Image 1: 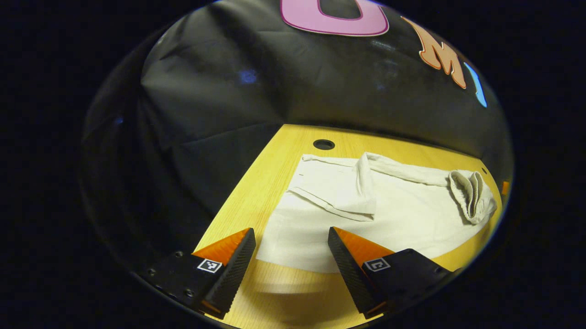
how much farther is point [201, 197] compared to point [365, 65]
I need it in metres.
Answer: roughly 0.197 meters
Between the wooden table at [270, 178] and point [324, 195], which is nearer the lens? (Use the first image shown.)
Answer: point [324, 195]
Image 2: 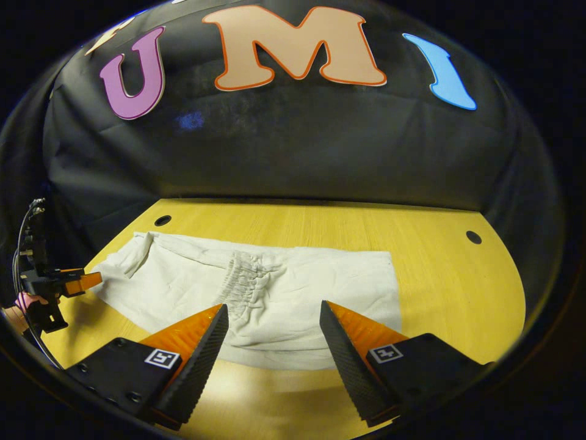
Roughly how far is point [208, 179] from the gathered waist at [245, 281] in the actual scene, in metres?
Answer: roughly 0.399 meters
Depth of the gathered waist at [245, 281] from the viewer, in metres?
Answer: roughly 0.248 meters
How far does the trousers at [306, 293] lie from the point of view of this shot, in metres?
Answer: roughly 0.269 meters
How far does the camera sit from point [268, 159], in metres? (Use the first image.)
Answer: roughly 0.341 meters
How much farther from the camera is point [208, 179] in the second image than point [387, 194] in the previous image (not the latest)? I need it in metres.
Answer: 0.295 meters
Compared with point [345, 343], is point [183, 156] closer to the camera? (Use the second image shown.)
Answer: no
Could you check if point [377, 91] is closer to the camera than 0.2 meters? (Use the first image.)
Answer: no
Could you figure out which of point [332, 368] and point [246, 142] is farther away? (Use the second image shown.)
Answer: point [246, 142]
